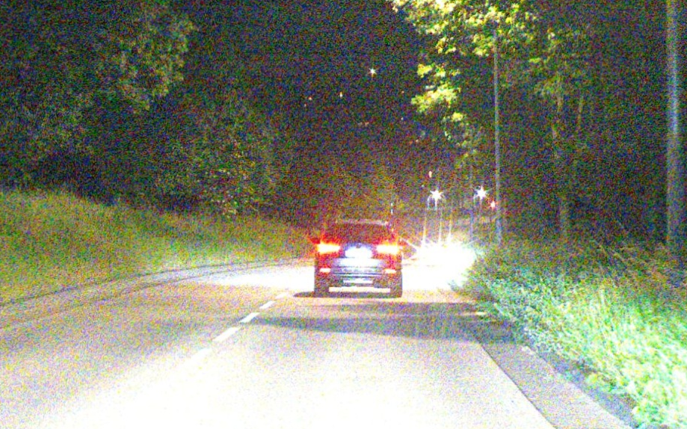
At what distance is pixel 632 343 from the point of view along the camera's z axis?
2107 cm

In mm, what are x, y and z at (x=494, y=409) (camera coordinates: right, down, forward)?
(1223, 1574, 20721)

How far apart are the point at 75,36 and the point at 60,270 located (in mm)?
10877

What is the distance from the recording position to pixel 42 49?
172ft

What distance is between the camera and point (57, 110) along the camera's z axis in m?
57.9

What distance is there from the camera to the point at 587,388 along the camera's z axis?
905 inches

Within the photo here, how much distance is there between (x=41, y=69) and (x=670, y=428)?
3677 centimetres

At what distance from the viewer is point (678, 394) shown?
57.7 feet

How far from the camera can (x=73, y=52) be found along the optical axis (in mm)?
53179

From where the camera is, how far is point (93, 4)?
54318 mm

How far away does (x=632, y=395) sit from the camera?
20.3 metres

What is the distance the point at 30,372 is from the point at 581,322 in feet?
19.7

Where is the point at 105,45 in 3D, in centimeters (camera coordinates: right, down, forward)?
(-499, -351, 5371)

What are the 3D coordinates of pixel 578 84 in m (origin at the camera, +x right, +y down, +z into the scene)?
(5.58, -3.07, 60.88)

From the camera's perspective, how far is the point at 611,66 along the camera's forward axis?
52826 mm
